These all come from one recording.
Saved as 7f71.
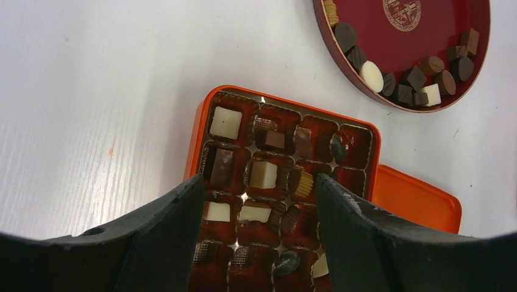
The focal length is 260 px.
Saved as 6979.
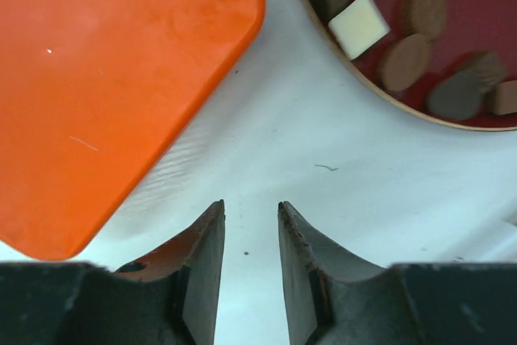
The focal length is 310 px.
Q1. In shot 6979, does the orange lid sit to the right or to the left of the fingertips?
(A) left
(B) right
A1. (A)

